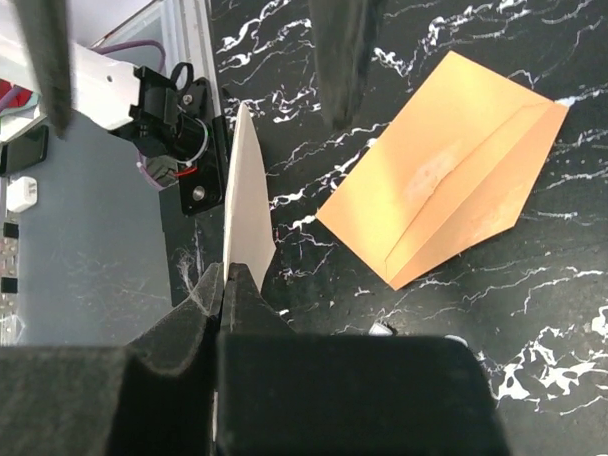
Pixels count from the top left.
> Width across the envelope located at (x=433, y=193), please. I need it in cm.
To fit around the envelope located at (x=433, y=193), the fingers should spread 22.0 centimeters.
